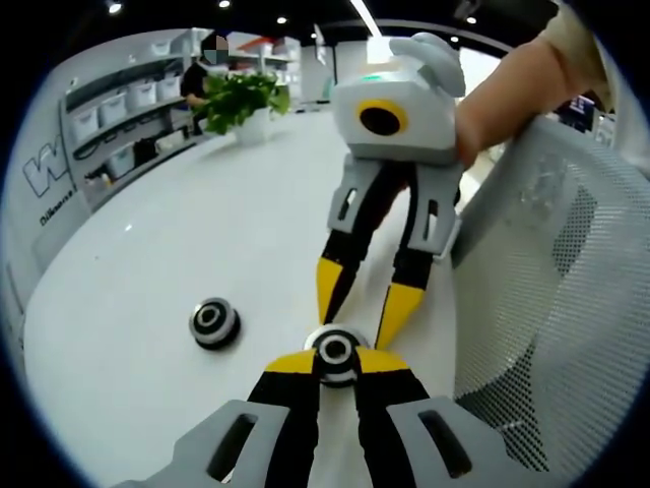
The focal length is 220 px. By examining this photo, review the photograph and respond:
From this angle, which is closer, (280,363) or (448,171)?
(280,363)

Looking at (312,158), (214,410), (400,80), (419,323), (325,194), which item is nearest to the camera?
(400,80)

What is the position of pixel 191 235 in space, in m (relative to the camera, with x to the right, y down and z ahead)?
(-0.201, -0.021, 0.261)

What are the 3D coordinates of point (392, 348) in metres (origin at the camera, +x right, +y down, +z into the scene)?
(0.043, 0.070, 0.140)

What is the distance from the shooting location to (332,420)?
0.10 metres

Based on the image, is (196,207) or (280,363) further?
(196,207)

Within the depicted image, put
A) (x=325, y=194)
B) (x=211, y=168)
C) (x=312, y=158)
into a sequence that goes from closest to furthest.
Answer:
(x=325, y=194) → (x=312, y=158) → (x=211, y=168)

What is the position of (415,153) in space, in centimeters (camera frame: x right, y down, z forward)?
(4.8, -5.5, 10.8)

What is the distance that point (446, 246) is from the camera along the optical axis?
0.12 meters

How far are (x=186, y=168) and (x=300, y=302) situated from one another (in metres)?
0.70

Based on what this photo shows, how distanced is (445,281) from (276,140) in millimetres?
697

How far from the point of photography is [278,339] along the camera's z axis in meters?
0.15

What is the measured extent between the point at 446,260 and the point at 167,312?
29.1cm

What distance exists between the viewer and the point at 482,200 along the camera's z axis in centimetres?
19.5

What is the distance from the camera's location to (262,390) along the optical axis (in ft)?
0.22

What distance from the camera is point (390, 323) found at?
0.13 m

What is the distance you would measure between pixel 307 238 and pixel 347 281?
98 millimetres

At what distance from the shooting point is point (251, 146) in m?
0.64

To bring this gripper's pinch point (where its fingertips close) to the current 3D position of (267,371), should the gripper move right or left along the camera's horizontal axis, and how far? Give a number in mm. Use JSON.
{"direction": "left", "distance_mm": 32}

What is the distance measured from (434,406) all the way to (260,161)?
0.56m

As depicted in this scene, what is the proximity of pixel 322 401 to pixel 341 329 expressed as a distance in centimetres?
5.0

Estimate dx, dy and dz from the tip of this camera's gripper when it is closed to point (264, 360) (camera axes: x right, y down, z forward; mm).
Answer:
(-52, 21, 20)

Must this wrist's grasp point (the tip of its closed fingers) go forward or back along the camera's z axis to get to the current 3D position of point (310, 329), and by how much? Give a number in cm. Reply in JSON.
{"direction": "forward", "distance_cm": 3.9}

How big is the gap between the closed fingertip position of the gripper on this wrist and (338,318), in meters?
0.05

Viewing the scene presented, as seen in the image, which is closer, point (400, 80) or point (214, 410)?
point (400, 80)

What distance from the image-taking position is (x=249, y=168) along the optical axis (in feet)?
1.48

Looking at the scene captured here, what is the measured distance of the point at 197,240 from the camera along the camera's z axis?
25.1 centimetres
